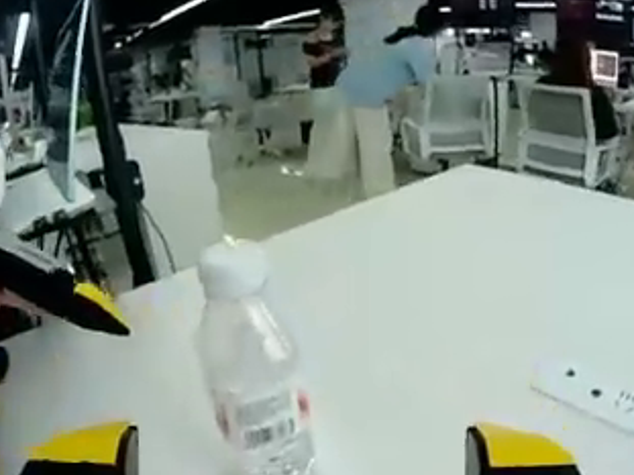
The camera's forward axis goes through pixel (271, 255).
- Using a camera-centered coordinate system with x right, y up, z backward, where is the bottle, in m?
= [-0.021, -0.057, -0.205]
